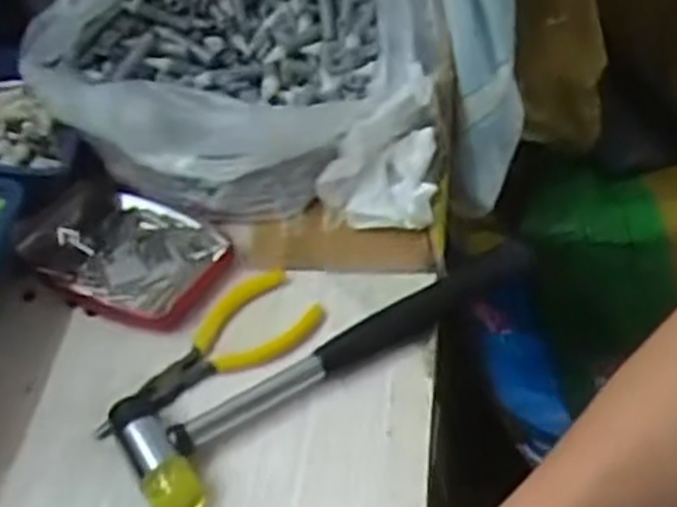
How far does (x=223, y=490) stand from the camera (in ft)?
1.287

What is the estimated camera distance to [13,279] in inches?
19.18

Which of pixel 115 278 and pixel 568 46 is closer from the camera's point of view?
pixel 115 278

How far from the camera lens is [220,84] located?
0.550 m

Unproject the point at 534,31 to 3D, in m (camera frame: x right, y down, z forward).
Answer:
(0.128, -0.145, 0.560)

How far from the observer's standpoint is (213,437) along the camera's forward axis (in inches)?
16.09

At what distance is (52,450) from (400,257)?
8.60 inches

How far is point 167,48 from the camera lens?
56.3cm

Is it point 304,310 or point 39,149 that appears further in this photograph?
point 39,149

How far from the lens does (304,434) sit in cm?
41.1

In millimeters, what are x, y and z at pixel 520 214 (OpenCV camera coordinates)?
(129, -27, 610)

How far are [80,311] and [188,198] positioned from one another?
0.293 feet

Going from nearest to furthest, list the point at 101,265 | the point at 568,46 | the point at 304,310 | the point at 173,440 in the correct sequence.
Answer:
the point at 173,440 → the point at 304,310 → the point at 101,265 → the point at 568,46

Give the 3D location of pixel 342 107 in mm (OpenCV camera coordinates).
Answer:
(2, -83, 490)

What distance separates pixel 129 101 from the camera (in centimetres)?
48.3

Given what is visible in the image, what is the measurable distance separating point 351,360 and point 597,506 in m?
0.153

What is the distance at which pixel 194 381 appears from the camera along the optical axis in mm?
436

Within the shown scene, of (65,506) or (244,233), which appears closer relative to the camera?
(65,506)

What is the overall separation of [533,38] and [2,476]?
410 millimetres

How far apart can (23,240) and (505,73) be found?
300mm

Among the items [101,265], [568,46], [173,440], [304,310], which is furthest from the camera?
[568,46]

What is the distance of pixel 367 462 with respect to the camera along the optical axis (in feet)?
1.322

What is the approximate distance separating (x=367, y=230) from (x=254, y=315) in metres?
0.087
